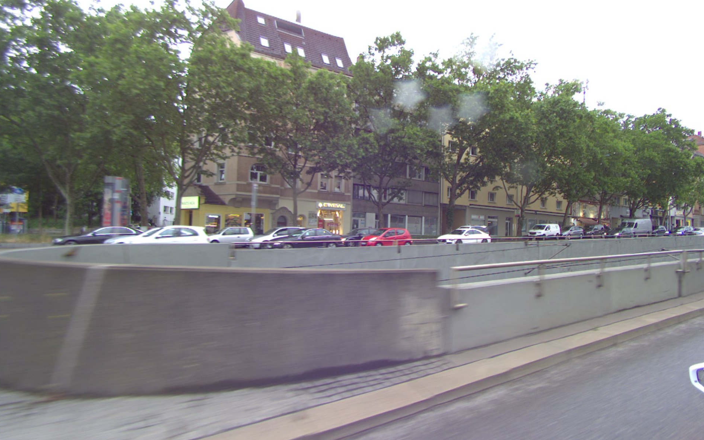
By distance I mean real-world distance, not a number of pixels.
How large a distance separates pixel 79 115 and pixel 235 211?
1357cm

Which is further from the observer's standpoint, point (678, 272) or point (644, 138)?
point (644, 138)

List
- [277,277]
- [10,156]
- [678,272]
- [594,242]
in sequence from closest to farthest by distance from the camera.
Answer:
[678,272] → [277,277] → [594,242] → [10,156]

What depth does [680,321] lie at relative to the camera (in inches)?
223

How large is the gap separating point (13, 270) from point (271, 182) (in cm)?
3229

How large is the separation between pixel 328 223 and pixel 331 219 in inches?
150

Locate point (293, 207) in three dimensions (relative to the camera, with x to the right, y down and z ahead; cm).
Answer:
(-505, -105, 3158)

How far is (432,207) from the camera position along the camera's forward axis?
46.1 meters

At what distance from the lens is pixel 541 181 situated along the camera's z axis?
145 feet

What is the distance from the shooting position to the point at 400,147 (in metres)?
31.6

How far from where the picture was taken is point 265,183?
34.8m

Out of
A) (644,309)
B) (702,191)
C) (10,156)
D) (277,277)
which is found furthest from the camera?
(702,191)

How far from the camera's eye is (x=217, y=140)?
28563 mm

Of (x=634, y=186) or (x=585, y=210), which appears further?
(x=585, y=210)

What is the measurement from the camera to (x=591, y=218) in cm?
6170

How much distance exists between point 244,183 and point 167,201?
43.5 metres

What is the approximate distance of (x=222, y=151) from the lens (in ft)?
98.6

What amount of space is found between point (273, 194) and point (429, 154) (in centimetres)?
1626

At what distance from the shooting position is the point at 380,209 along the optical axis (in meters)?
36.5

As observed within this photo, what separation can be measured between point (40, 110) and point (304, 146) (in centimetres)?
1674

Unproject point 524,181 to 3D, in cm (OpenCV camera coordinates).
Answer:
(2129, -457, 4515)

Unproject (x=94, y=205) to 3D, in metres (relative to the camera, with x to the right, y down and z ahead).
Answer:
(-33.56, -1.79, 47.72)

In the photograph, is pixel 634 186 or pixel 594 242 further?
pixel 634 186
